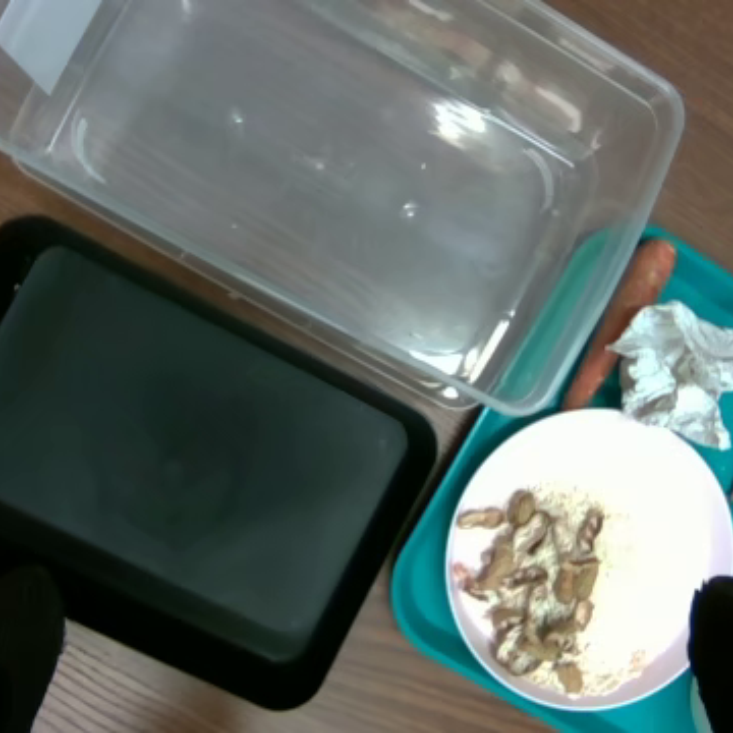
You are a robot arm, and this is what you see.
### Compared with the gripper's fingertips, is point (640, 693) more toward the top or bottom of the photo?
Bottom

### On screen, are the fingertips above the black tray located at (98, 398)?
No

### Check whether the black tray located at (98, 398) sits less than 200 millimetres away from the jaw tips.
No

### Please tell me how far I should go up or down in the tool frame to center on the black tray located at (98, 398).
114 millimetres down

